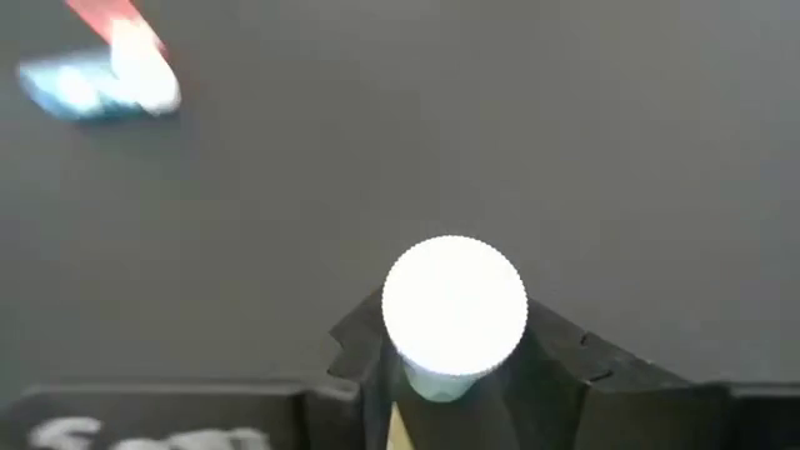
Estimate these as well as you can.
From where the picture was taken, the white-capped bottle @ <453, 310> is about 7.4 cm away.
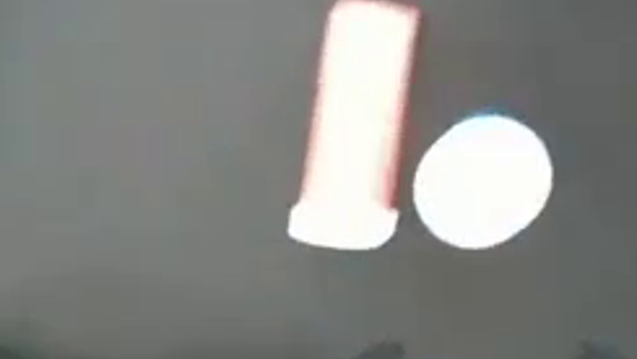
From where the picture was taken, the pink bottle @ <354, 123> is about 22.4 cm away.
